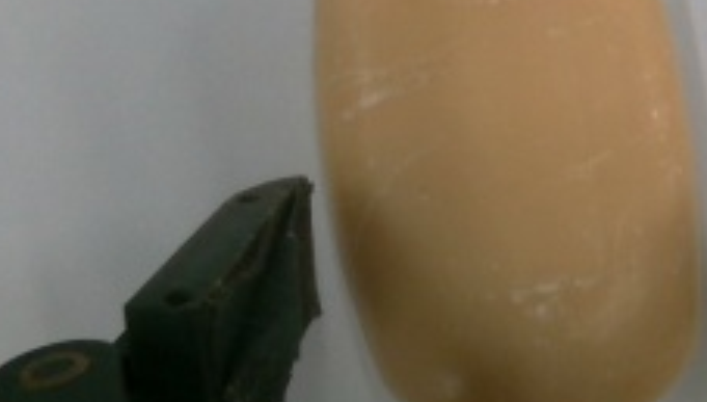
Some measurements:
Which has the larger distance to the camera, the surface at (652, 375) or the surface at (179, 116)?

The surface at (179, 116)

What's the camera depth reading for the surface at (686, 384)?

Around 11.5 centimeters

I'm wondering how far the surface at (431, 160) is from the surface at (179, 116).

Around 5.5 centimeters

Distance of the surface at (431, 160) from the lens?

Around 9.8 centimeters

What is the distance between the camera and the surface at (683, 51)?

Around 11.2 centimeters

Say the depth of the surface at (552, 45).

Around 9.3 centimeters

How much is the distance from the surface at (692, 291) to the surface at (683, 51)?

Around 4.4 centimeters

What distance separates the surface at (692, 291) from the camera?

Around 9.9 centimeters

